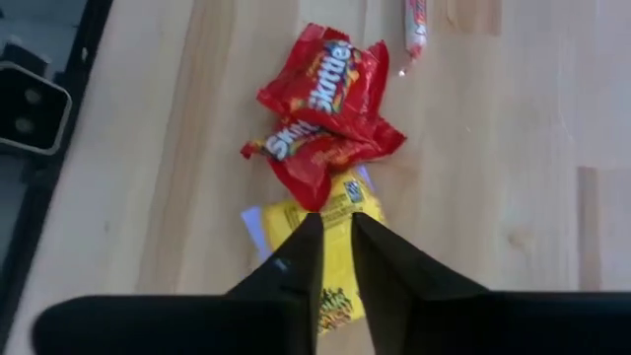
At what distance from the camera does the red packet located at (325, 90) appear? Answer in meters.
About 0.184 m.

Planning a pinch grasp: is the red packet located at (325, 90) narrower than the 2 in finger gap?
no

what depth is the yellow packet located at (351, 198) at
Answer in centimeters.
Close to 17.8 cm.

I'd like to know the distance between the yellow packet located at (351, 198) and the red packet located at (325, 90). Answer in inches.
roughly 2.5 in

